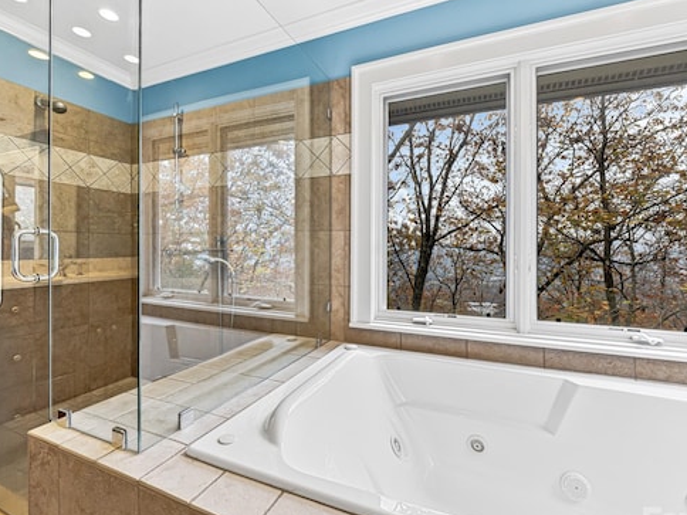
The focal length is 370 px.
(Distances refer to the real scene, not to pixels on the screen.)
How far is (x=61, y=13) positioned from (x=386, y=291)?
1.97 metres

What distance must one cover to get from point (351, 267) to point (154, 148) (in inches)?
45.9

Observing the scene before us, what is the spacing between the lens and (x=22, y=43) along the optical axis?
58.9 inches

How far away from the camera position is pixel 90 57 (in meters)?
1.45

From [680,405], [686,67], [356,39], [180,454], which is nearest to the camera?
[180,454]

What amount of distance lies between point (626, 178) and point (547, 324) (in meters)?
0.75

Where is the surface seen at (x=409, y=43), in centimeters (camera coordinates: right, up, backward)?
(35, 116, -198)

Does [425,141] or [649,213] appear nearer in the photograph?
[649,213]

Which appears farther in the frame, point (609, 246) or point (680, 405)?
point (609, 246)

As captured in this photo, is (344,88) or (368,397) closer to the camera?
(368,397)

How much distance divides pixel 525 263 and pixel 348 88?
1.36 metres

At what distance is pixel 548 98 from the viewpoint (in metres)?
1.82

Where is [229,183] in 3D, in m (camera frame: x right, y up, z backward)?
(-0.56, 0.36, -1.78)

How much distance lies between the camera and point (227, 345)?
1769mm

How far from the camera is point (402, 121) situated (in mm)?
2108

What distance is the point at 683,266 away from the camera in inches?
63.8

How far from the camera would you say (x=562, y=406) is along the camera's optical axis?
4.94 ft

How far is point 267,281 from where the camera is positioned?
1.92 meters

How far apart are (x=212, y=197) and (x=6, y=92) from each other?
93 centimetres

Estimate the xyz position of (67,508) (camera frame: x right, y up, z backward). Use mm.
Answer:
(-780, -705, -1036)

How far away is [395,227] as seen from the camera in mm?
2124

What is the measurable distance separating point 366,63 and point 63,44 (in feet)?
4.69

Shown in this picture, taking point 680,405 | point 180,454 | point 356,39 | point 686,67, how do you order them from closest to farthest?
point 180,454 → point 680,405 → point 686,67 → point 356,39
